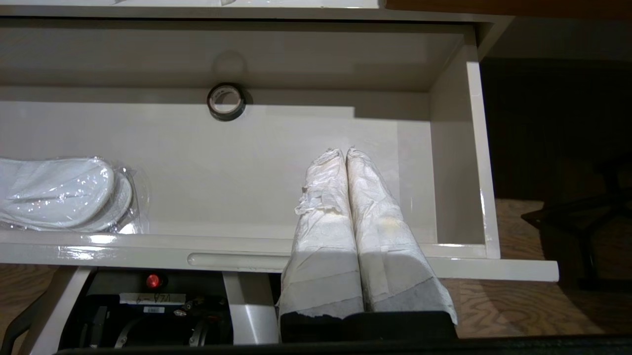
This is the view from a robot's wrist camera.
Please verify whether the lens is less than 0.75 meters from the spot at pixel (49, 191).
Yes.

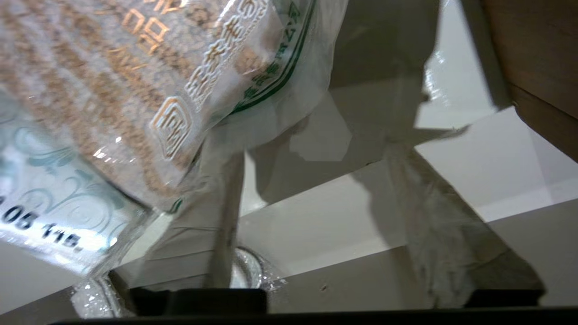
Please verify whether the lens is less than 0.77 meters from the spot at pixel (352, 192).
Yes.

